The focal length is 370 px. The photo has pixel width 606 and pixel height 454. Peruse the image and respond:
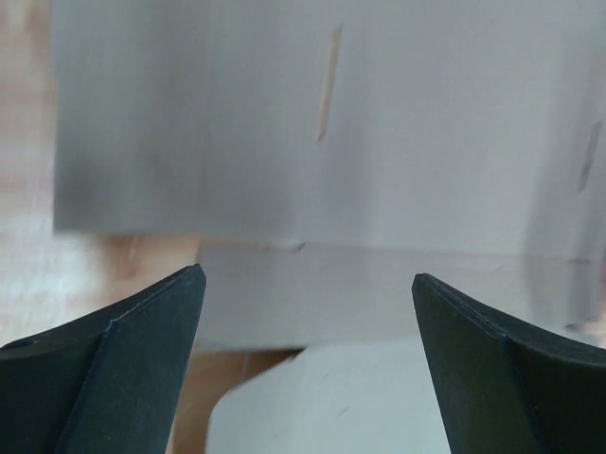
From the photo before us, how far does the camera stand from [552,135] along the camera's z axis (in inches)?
11.48

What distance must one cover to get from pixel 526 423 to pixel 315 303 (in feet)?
0.53

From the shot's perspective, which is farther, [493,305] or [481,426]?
[493,305]

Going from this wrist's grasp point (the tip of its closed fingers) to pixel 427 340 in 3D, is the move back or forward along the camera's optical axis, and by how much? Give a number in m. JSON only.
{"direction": "back", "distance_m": 0.018}

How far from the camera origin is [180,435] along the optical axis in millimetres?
206

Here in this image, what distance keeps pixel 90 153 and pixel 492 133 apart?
0.25 metres

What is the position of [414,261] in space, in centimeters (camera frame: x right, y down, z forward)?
(7.2, 2.1, 25.4)

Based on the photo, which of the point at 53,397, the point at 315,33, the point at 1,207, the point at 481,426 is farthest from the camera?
the point at 315,33

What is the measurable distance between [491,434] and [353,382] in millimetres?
176

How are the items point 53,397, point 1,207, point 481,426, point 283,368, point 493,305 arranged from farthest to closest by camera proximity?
point 493,305 → point 283,368 → point 1,207 → point 481,426 → point 53,397

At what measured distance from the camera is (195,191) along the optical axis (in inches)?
7.31

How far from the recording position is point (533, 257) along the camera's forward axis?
1.014ft

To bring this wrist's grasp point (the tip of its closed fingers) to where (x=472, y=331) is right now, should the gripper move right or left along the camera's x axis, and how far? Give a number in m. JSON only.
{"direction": "right", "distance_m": 0.043}

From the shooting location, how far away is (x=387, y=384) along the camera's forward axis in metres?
0.26

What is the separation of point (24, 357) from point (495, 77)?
0.29 m

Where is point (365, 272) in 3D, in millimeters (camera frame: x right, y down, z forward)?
(36, 27, 238)

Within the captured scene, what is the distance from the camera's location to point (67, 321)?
17.2 cm

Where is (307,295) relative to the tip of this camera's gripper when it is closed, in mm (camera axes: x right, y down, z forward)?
(0, 21, 74)

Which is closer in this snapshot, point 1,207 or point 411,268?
point 1,207

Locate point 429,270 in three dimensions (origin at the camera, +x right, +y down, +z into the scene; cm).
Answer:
(8.5, 2.9, 26.2)

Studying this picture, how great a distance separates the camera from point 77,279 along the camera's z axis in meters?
0.17

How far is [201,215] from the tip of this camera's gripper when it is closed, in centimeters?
7.2

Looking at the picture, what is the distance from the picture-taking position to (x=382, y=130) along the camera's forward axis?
0.735 feet

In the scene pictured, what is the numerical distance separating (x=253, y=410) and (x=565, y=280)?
0.30 meters

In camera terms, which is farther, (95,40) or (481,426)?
(95,40)

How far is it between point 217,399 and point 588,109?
1.180 ft

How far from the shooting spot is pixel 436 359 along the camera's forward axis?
120 millimetres
